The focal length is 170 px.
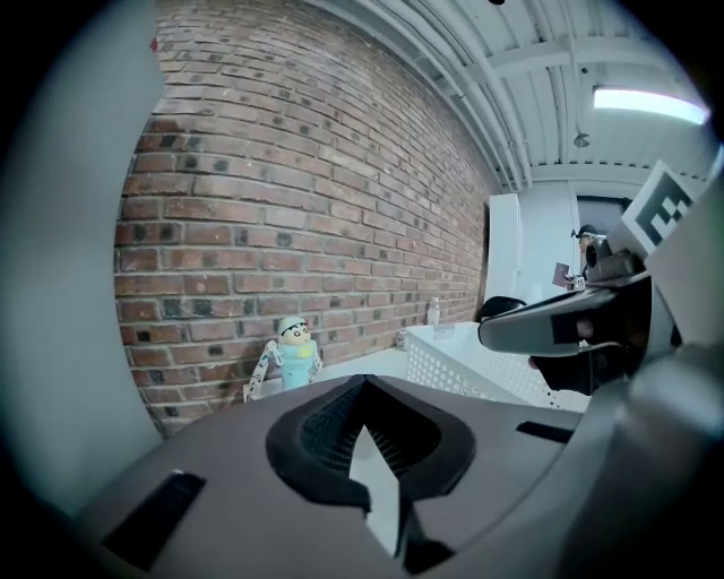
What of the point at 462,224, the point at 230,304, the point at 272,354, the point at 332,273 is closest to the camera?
the point at 272,354

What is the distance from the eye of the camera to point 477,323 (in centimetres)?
43.1

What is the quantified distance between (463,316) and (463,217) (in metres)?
0.76

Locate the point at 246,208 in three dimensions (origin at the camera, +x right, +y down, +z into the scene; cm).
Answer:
(-28.5, -20.8, 35.1)

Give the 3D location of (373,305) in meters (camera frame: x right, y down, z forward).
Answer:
(0.047, 0.052, 0.652)

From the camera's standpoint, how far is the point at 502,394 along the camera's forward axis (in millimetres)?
150

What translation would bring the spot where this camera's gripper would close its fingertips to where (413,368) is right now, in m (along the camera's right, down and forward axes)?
(0.103, 0.109, 0.230)

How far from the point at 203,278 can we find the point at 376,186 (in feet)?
2.02

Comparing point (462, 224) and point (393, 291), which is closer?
point (393, 291)

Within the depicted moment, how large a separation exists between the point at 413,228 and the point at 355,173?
0.35m

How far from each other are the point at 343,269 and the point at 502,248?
1.50 metres

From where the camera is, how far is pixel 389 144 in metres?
0.58

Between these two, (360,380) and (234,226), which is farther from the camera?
(234,226)

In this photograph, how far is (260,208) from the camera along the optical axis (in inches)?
14.68

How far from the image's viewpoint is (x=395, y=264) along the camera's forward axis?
691mm

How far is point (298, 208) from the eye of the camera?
1.413 feet

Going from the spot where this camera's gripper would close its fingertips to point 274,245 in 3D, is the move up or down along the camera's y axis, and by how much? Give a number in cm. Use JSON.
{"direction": "up", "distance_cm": 17.5}

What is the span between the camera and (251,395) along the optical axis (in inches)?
11.88

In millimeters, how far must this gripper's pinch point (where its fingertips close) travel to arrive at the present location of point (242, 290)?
411

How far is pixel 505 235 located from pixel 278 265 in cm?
173.5

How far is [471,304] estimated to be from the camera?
1355mm

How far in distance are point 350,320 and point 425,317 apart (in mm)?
498

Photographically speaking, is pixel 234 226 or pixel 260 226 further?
pixel 260 226

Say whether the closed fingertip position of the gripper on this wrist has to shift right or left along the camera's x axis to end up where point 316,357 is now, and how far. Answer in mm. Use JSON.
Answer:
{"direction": "left", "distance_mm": 110}

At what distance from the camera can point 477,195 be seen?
123.2 cm

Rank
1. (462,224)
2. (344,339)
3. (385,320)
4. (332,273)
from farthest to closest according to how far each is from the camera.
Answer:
(462,224) → (385,320) → (344,339) → (332,273)

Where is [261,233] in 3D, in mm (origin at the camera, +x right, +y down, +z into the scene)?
(-252, -150, 386)
